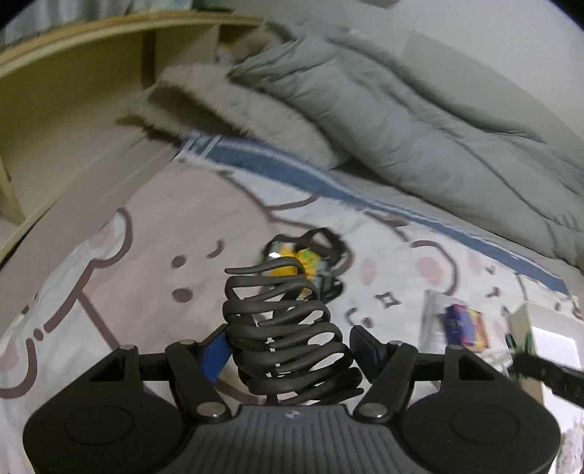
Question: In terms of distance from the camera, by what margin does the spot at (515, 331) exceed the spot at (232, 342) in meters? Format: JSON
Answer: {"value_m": 0.202}

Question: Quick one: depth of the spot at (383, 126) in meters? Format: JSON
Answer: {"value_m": 0.525}

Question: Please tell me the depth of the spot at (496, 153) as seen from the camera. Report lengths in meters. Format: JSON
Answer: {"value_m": 0.562}

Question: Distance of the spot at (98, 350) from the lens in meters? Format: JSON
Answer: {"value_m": 0.211}

